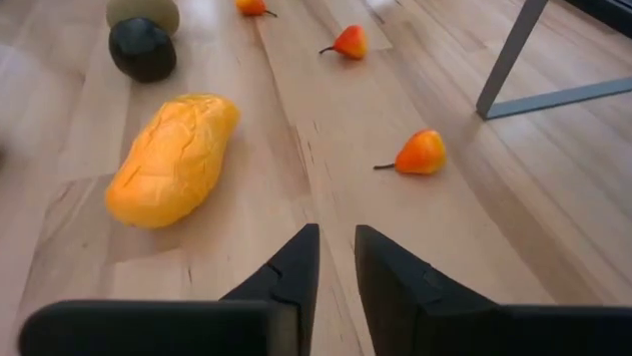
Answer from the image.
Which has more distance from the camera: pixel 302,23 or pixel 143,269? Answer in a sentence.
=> Pixel 302,23 is more distant.
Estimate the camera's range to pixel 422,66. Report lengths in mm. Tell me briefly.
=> Roughly 329 millimeters.
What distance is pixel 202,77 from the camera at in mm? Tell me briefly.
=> Approximately 323 millimeters.
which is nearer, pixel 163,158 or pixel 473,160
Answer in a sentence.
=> Pixel 163,158 is closer.
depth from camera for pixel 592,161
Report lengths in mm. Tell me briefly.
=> Depth: 249 millimeters.
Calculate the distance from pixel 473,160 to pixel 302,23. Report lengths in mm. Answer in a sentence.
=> They're about 258 millimeters apart.
